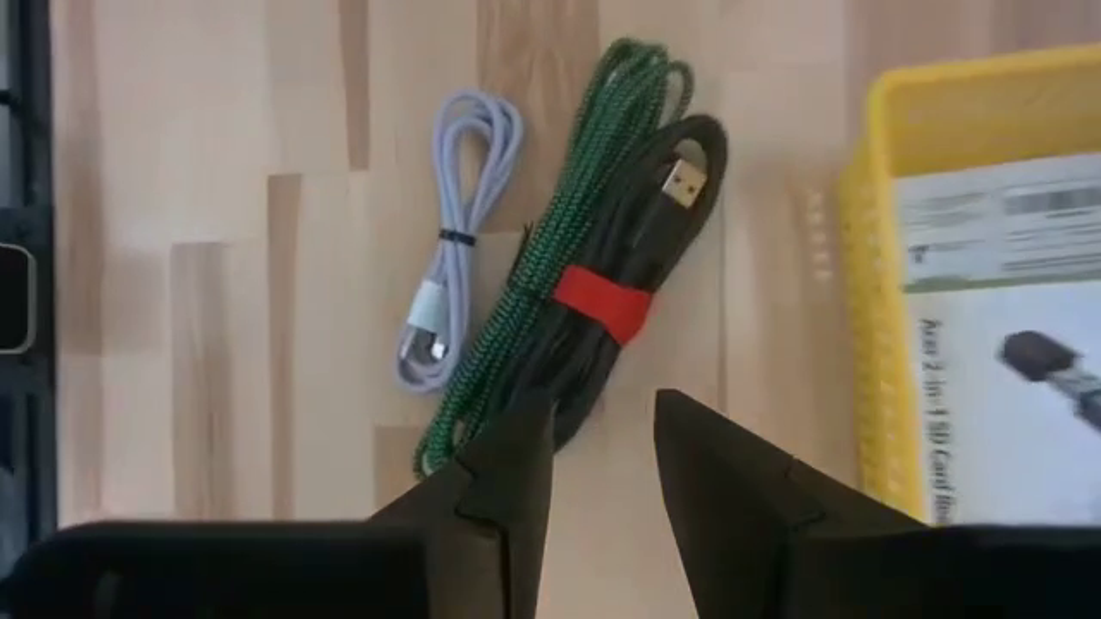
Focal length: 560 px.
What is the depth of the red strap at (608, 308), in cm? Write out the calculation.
Real size ≈ 3.2 cm
Endpoints: (555, 287), (643, 322)
Size in the image = √((643 - 555)² + (322 - 287)²) = 95 px
Distance = focal length · real size / size in the image = 560 · 3.2 / 95 = 18.9 cm
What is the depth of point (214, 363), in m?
0.229
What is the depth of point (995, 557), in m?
0.036
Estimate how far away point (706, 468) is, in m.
0.080
